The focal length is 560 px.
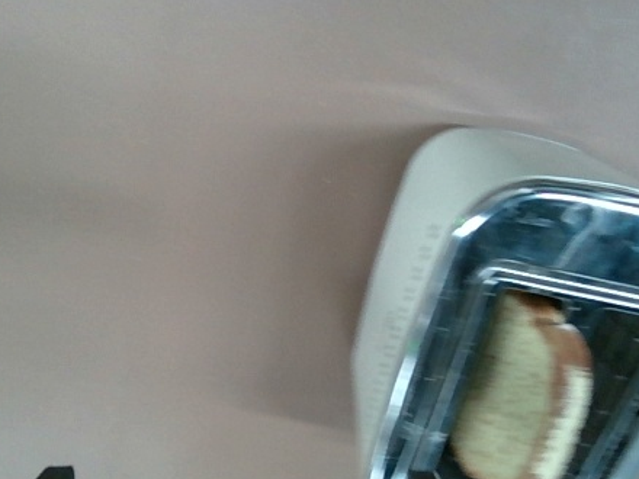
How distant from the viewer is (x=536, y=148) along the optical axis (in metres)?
0.374

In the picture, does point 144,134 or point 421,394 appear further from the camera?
point 144,134

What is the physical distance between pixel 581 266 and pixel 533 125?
18.7cm

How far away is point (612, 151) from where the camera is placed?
444mm

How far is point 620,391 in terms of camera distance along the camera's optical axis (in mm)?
320

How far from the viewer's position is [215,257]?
0.475 meters

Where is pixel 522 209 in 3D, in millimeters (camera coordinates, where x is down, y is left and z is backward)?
(-14, -95, -273)

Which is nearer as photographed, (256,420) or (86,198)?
(86,198)

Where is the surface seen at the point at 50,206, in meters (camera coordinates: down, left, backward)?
(-0.028, 0.227, -0.461)

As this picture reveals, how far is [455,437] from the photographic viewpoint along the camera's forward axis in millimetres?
324

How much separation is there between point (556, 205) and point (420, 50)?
194mm

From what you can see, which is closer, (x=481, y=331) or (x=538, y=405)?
(x=538, y=405)

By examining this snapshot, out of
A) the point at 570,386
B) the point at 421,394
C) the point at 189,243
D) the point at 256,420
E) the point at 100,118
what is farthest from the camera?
the point at 256,420

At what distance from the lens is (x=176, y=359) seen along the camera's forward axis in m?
0.510

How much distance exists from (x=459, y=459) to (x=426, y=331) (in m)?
0.086

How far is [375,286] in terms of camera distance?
44.1cm

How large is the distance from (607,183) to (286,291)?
0.275 metres

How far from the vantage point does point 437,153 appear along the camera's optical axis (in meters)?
0.385

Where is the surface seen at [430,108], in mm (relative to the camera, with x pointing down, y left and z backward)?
(-98, -82, -433)

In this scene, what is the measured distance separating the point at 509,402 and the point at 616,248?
0.301 feet

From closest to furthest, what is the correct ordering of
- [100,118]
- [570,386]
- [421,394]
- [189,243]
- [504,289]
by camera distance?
[570,386] < [504,289] < [421,394] < [100,118] < [189,243]

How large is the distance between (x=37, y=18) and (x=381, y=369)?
0.353 meters

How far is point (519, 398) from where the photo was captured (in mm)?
282
